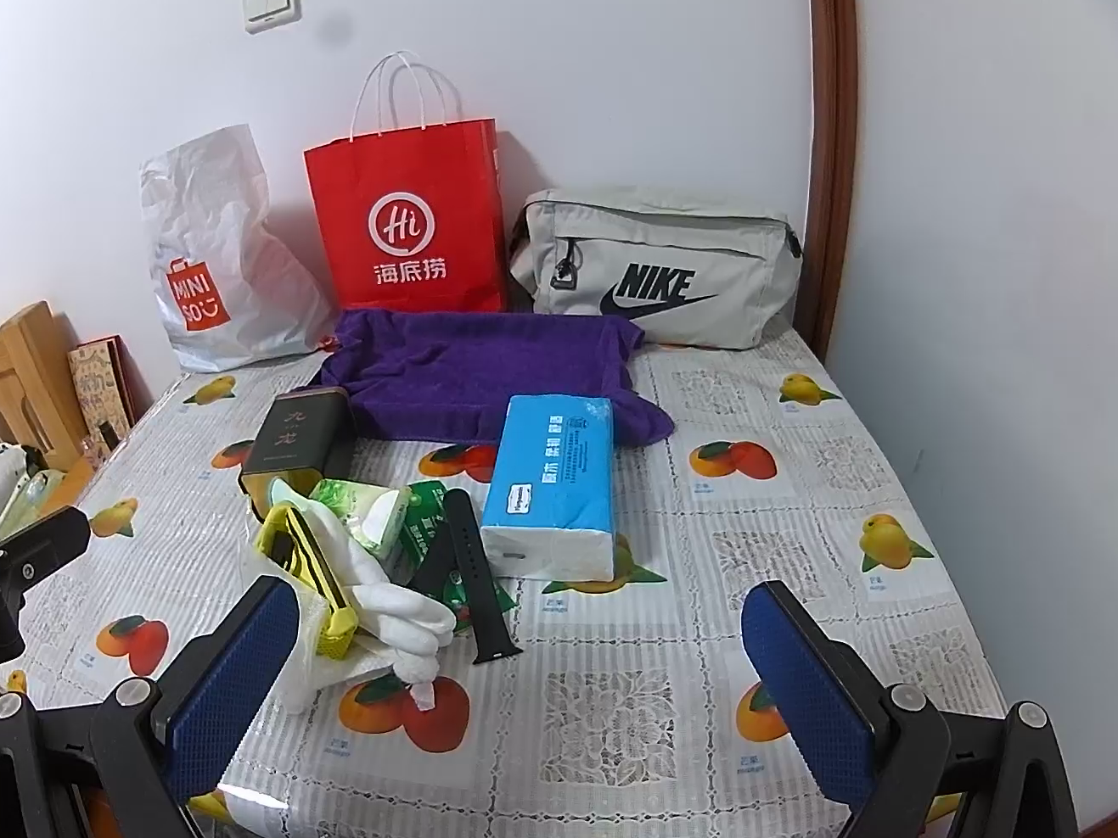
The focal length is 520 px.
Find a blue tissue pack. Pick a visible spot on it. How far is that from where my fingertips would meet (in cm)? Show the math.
Where the fingertips would meet: pixel (526, 575), depth ≈ 12.9 cm
Blue tissue pack: pixel (550, 504), depth ≈ 34.8 cm
Forward = object depth - fingertip depth = 34.8 - 12.9 = 21.9 cm
Right of the fingertips ≈ 1.8 cm
Down from the fingertips ≈ 1.2 cm
Straight-line distance = √(forward² + right² + down²) = √(21.9² + 1.8² + 1.2²) = 22.0 cm
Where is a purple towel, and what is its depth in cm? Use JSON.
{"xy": [423, 377], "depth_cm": 59.3}
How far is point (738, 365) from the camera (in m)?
0.592
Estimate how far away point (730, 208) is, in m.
0.577
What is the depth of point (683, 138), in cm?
64.3
